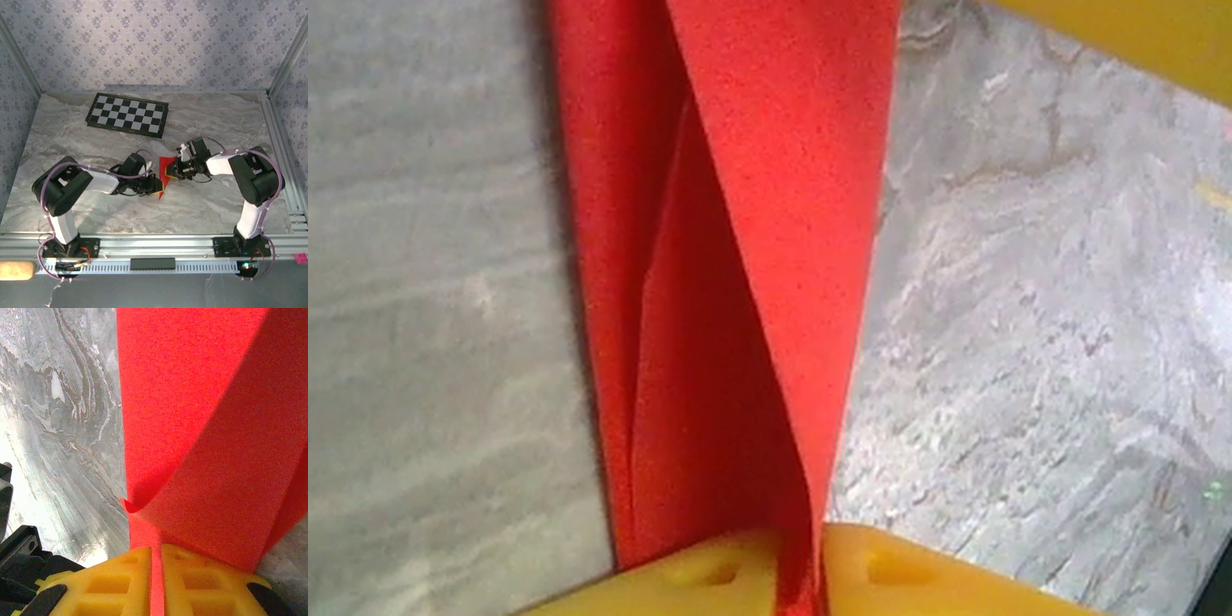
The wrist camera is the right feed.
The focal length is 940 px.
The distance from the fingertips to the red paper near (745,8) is 5.6cm.
